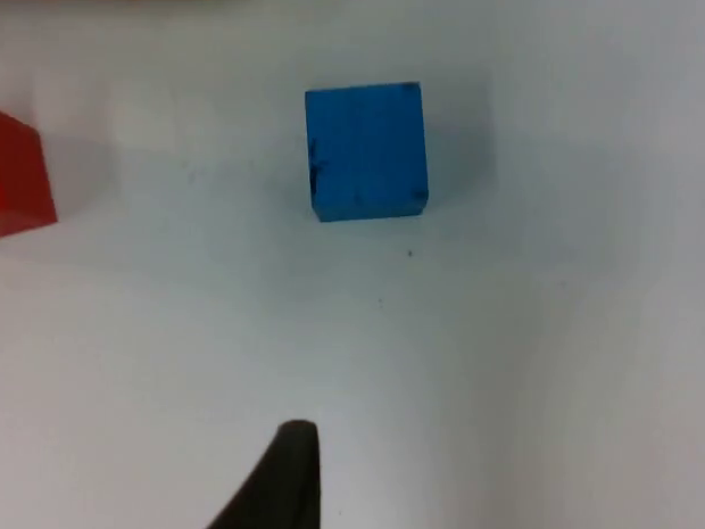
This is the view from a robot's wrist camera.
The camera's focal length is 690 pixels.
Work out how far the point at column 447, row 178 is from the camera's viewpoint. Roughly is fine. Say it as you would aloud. Thirty-four centimetres
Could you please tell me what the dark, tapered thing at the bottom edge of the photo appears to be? It appears to be a finger of the gripper.
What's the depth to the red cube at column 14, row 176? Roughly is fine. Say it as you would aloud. Thirty-one centimetres
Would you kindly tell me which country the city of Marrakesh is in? Morocco
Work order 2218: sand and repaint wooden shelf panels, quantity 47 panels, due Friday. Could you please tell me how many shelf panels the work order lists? 47 panels
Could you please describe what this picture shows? A blue block with dark marks sits on a pale surface, with part of a red block at the left edge and a dark gripper finger at the bottom.
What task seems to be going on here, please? Probably picking up a block
